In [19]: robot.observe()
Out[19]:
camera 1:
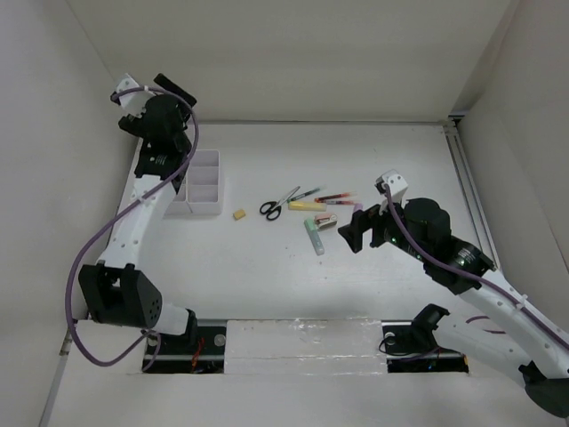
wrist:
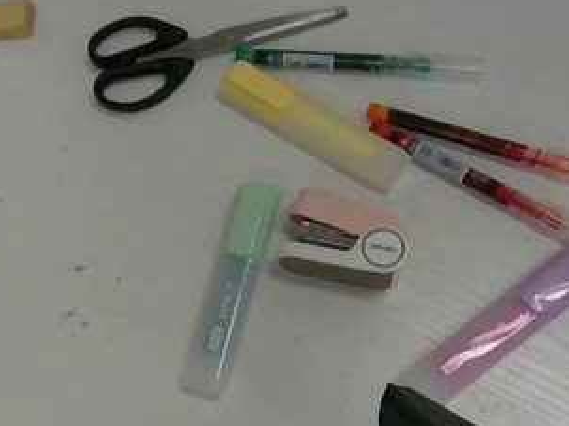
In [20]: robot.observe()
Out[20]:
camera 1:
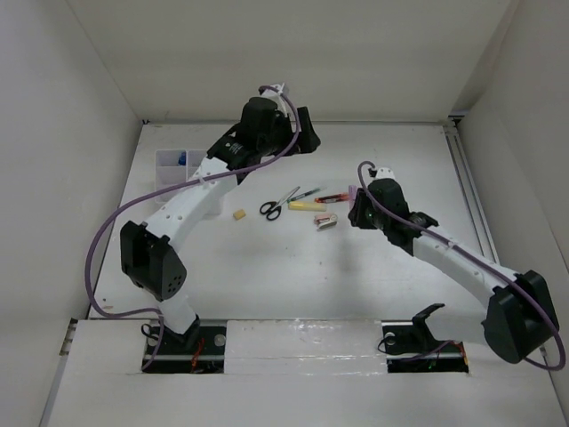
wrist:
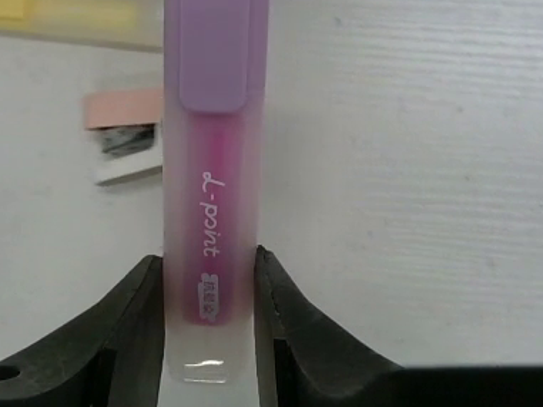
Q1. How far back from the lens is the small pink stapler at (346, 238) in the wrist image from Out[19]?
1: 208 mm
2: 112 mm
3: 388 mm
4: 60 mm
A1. 3

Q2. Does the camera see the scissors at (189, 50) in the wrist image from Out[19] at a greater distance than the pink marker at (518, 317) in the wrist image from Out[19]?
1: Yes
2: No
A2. 1

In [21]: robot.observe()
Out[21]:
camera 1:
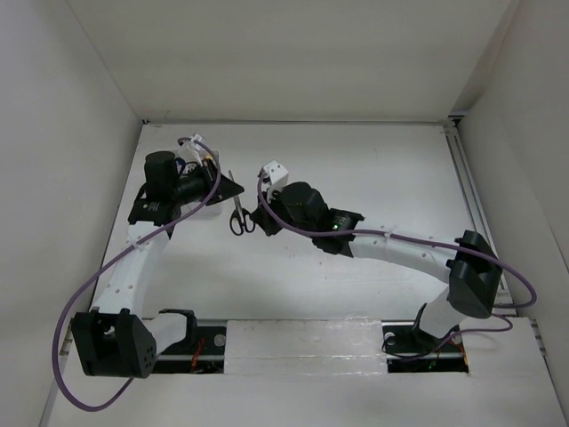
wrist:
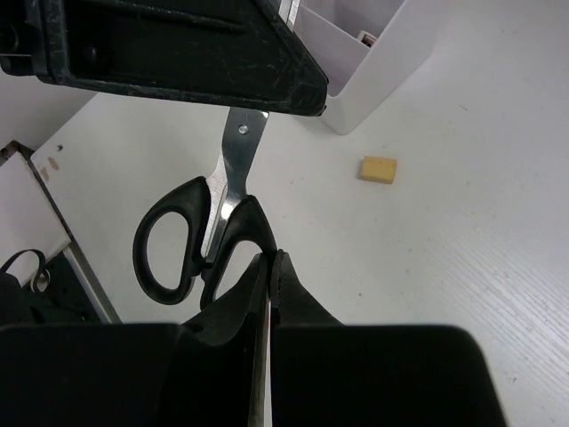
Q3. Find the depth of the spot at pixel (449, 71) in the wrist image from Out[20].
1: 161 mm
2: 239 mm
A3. 2

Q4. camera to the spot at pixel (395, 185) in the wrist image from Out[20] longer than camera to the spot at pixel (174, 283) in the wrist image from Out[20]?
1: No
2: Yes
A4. 2

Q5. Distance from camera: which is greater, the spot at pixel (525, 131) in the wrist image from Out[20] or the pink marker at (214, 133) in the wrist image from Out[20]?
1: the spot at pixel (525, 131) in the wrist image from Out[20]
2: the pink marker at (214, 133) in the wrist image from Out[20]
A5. 1

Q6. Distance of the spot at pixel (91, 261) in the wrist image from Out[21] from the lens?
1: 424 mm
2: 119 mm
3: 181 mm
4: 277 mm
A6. 1

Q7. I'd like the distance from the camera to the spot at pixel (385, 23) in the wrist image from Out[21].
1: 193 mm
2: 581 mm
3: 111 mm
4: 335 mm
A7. 4

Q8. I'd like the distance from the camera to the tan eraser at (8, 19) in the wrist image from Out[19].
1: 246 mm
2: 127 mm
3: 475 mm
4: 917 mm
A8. 3

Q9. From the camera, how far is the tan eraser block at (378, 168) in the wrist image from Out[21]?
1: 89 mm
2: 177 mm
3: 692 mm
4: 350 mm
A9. 4

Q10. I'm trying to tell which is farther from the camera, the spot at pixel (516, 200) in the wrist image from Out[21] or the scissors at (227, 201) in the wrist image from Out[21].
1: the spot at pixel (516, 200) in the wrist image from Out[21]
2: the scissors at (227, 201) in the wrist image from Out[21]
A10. 1

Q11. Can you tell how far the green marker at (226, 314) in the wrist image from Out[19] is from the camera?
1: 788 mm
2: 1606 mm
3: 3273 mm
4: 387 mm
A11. 4

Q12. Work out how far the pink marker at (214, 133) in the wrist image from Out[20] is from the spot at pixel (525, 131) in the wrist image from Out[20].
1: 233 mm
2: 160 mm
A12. 2

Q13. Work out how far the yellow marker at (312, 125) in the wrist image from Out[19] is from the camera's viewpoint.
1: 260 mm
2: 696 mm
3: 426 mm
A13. 3

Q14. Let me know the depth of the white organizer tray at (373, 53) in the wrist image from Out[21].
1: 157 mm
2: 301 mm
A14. 2

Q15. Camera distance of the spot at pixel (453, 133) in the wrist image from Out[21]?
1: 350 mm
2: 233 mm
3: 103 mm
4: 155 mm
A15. 1

